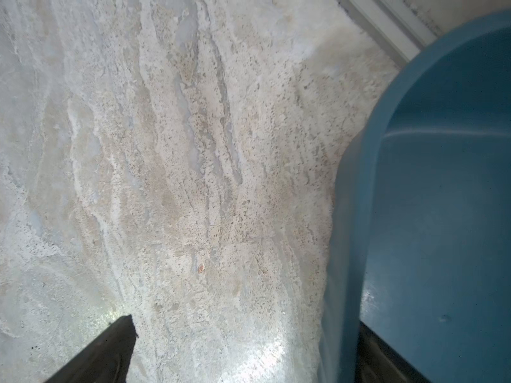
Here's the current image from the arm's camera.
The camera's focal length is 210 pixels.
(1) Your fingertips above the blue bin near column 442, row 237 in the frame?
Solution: no
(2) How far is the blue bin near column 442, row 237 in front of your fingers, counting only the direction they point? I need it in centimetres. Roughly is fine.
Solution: roughly 5 centimetres
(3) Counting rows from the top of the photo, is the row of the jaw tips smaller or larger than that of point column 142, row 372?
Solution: smaller
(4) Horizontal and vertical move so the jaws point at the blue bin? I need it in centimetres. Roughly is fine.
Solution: 13 centimetres right, 1 centimetre up
